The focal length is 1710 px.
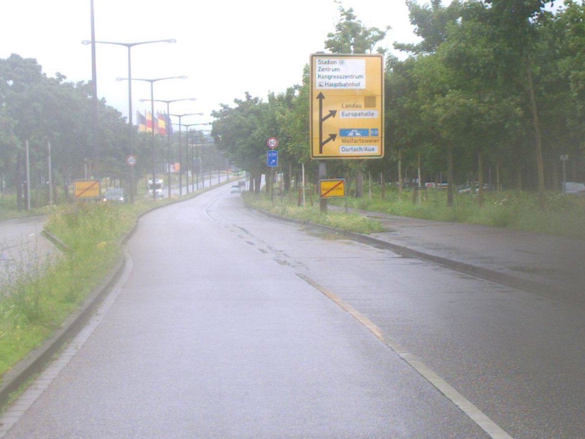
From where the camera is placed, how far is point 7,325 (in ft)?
48.9

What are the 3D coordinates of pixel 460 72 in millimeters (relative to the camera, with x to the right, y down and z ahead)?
(5854, -5113, 59927)

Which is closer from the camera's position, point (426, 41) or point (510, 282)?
point (510, 282)

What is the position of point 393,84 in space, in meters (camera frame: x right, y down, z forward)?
(4.11, -5.45, 69.63)

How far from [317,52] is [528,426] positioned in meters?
58.7

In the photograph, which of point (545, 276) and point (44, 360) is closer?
point (44, 360)

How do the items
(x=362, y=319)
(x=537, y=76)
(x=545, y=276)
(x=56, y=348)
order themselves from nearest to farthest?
(x=56, y=348), (x=362, y=319), (x=545, y=276), (x=537, y=76)

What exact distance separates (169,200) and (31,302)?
47374 millimetres

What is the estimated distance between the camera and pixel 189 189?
63009 millimetres

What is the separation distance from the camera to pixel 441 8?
70.0m

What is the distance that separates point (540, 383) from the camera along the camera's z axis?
13402 mm

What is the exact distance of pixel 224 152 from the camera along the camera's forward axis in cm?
6971

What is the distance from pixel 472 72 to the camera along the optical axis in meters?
59.7

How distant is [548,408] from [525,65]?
39884 mm

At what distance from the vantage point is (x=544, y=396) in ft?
41.2

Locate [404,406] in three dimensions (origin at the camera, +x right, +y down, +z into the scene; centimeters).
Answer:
(76, 126, 1165)

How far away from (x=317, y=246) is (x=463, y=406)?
189 feet

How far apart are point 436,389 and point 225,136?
57198 mm

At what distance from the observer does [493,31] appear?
4984cm

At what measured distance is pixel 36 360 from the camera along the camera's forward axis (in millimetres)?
13396

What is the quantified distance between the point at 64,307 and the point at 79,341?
241cm

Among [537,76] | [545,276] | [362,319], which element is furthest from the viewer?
[537,76]

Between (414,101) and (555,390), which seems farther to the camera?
(414,101)
